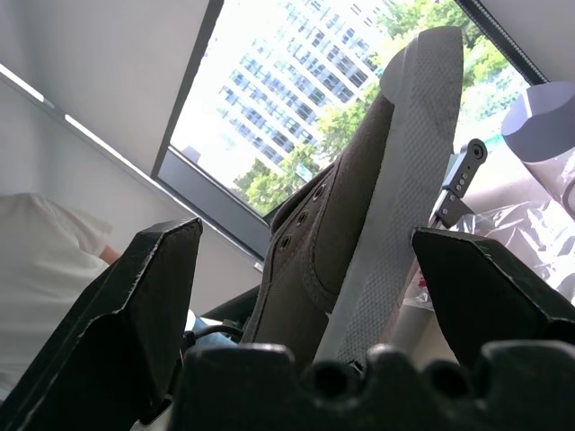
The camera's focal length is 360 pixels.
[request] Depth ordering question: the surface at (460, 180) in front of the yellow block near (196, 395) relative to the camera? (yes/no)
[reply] No yellow block in view
[request] Locate the raised shoe with one point.
[reply] (359, 206)
